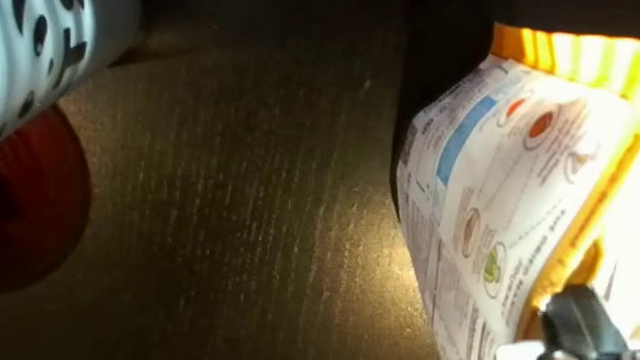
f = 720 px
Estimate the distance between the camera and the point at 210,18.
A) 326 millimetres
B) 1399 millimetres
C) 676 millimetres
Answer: A) 326 millimetres
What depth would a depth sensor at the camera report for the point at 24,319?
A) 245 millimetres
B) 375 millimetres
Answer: B) 375 millimetres
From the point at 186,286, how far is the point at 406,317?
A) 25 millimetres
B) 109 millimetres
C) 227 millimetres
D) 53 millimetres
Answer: B) 109 millimetres
